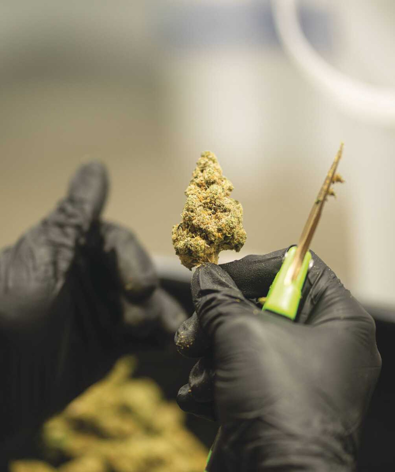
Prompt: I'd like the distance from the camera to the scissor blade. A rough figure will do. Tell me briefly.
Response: Roughly 249 mm.

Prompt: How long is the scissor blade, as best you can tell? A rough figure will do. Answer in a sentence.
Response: I'd guess 65 mm.

